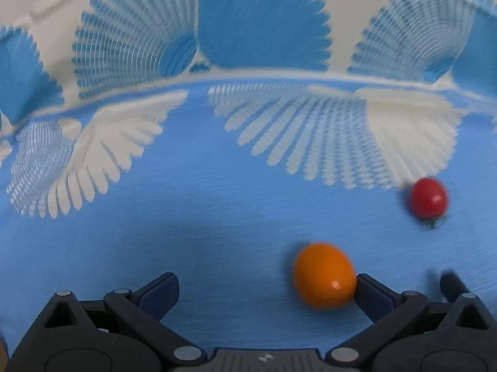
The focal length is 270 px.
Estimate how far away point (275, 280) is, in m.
0.162
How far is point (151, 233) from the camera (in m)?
0.178
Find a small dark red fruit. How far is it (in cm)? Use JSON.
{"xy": [428, 197], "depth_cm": 16.6}
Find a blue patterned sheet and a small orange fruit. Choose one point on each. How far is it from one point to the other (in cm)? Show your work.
Blue patterned sheet: pixel (204, 130), depth ≈ 21.9 cm
Small orange fruit: pixel (324, 273), depth ≈ 13.7 cm
Difference in the image plane ≈ 13.3 cm
Depth difference = 21.9 - 13.7 = 8.2 cm
Straight-line distance = √(difference in the image plane² + depth difference²) = √(13.3² + 8.2²) = 15.6 cm
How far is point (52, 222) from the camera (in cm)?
18.2
